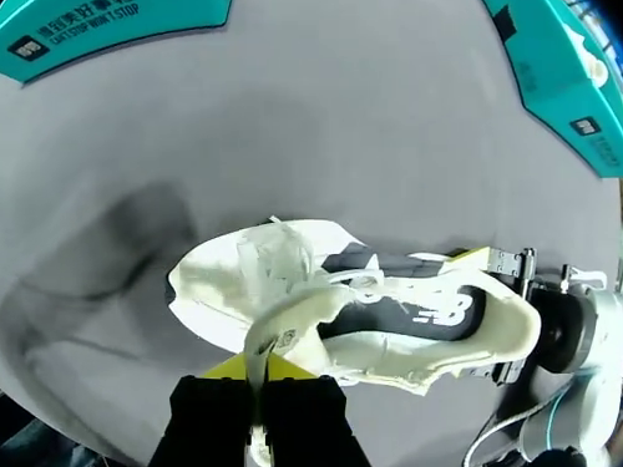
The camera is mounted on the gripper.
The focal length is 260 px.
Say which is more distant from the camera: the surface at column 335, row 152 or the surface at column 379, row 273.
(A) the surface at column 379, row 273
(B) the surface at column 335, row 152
(B)
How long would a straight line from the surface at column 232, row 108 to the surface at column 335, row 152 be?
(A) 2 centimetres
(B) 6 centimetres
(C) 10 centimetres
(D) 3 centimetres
(C)
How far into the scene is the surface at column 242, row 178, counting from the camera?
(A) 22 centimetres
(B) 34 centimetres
(A)
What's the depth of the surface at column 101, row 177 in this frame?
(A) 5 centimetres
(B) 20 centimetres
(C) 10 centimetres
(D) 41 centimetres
(B)
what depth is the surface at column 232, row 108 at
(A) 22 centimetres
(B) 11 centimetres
(A)
